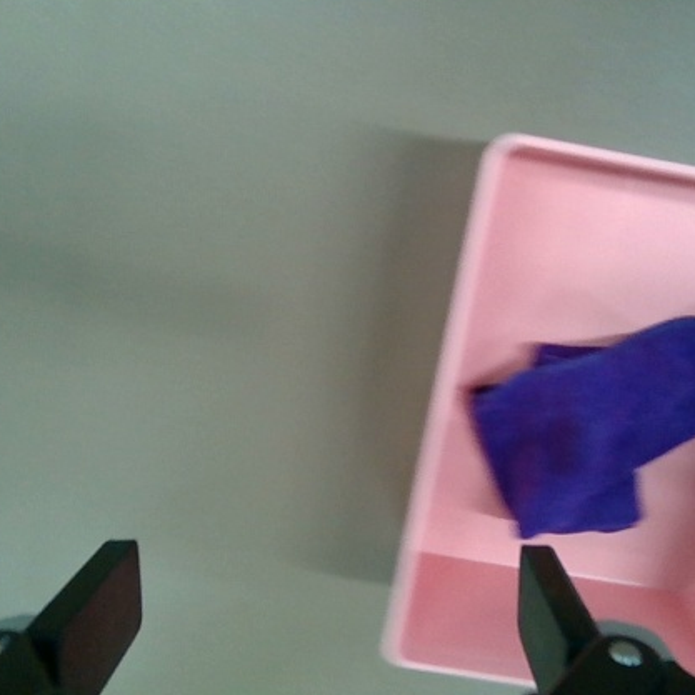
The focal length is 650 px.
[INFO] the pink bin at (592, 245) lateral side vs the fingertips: right
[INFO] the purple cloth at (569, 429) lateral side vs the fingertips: right
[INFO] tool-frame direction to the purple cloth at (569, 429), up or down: down
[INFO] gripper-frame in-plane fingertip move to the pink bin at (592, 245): right 14.9 cm / up 8.0 cm
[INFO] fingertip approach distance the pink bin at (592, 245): 25.6 cm
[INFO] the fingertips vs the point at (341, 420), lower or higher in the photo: lower
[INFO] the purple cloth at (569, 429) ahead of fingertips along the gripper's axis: 24.9 cm
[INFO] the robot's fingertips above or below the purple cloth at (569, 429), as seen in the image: below
